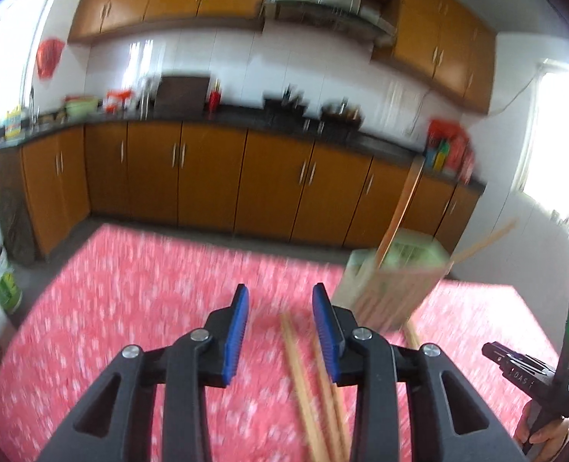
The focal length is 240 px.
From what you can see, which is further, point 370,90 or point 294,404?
point 370,90

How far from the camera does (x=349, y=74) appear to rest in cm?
150.9

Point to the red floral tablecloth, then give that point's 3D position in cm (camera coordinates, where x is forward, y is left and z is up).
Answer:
(129, 309), at (25.8, 21.2, -10.7)

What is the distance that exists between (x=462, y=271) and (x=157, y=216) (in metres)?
2.482

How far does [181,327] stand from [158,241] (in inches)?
7.67

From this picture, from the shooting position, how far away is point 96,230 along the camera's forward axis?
4.026ft

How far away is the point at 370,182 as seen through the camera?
4.584 ft

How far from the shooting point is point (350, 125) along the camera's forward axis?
4.630 ft

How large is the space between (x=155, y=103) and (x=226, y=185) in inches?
38.93

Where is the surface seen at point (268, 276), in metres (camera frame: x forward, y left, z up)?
(0.390, 0.028, -0.076)

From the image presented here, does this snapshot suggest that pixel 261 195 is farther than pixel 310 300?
Yes

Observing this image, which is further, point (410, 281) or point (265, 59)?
point (265, 59)

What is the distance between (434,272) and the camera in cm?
24.3

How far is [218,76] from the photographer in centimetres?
145.6

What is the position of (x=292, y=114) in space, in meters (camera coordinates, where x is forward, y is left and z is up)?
(1.360, -0.050, 0.740)

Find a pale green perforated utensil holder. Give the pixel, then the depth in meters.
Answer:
(393,279), 0.236 meters

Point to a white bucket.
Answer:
[0,275]

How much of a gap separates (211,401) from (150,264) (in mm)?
244

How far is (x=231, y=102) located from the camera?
5.171 feet

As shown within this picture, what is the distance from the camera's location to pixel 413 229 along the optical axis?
5.258ft
